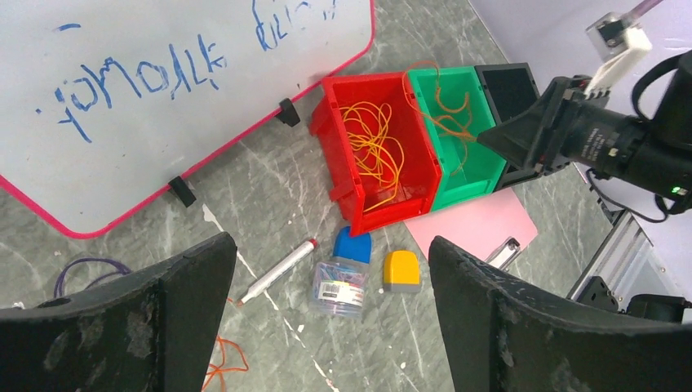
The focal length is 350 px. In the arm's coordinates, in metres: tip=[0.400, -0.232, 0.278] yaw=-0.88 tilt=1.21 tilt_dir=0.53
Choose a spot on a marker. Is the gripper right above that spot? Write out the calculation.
Marker: at (306, 248)
Spot straight below the gripper: (244, 278)
Gap right in the picture ≈ 0.066 m
Gap up in the picture ≈ 0.036 m
Picture right, in the arm's axes = (cos(yaw), sin(yaw)) = (cos(-0.88), sin(-0.88)) = (0.637, -0.771)
Picture up, in the arm's axes = (-sin(yaw), cos(yaw)) = (0.771, 0.637)
Move = gap right × picture right + gap up × picture up = 0.066 × (0.637, -0.771) + 0.036 × (0.771, 0.637) = (0.070, -0.028) m
New position = tip + move = (0.400, -0.232) + (0.070, -0.028) = (0.470, -0.260) m
Length of the move = √(0.070² + (-0.028)²) = 0.075 m
Lined up (within 0.02 m)? 0.075 ≥ 0.02, so no
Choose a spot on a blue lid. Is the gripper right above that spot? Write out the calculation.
Blue lid: at (352, 247)
Spot straight below the gripper: (244, 278)
Gap right in the picture ≈ 0.120 m
Gap up in the picture ≈ 0.041 m
Picture right, in the arm's axes = (cos(yaw), sin(yaw)) = (cos(-0.88), sin(-0.88)) = (0.637, -0.771)
Picture up, in the arm's axes = (-sin(yaw), cos(yaw)) = (0.771, 0.637)
Move = gap right × picture right + gap up × picture up = 0.120 × (0.637, -0.771) + 0.041 × (0.771, 0.637) = (0.108, -0.066) m
New position = tip + move = (0.400, -0.232) + (0.108, -0.066) = (0.508, -0.298) m
Length of the move = √(0.108² + (-0.066)²) = 0.127 m
Lined up (within 0.02 m)? 0.127 ≥ 0.02, so no
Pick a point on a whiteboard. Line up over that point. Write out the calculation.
Whiteboard: at (143, 81)
Spot straight below the gripper: (244, 278)
Gap right in the picture ≈ -0.110 m
Gap up in the picture ≈ 0.148 m
Picture right, in the arm's axes = (cos(yaw), sin(yaw)) = (cos(-0.88), sin(-0.88)) = (0.637, -0.771)
Picture up, in the arm's axes = (-sin(yaw), cos(yaw)) = (0.771, 0.637)
Move = gap right × picture right + gap up × picture up = -0.110 × (0.637, -0.771) + 0.148 × (0.771, 0.637) = (0.044, 0.179) m
New position = tip + move = (0.400, -0.232) + (0.044, 0.179) = (0.444, -0.053) m
Length of the move = √(0.044² + 0.179²) = 0.184 m
Lined up before moving (within 0.02 m)? 0.184 ≥ 0.02, so no
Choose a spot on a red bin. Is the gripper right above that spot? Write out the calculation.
Red bin: at (359, 192)
Spot straight below the gripper: (244, 278)
Gap right in the picture ≈ 0.103 m
Gap up in the picture ≈ 0.090 m
Picture right, in the arm's axes = (cos(yaw), sin(yaw)) = (cos(-0.88), sin(-0.88)) = (0.637, -0.771)
Picture up, in the arm's axes = (-sin(yaw), cos(yaw)) = (0.771, 0.637)
Move = gap right × picture right + gap up × picture up = 0.103 × (0.637, -0.771) + 0.090 × (0.771, 0.637) = (0.135, -0.022) m
New position = tip + move = (0.400, -0.232) + (0.135, -0.022) = (0.535, -0.254) m
Length of the move = √(0.135² + (-0.022)²) = 0.137 m
Lined up (within 0.02 m)? 0.137 ≥ 0.02, so no
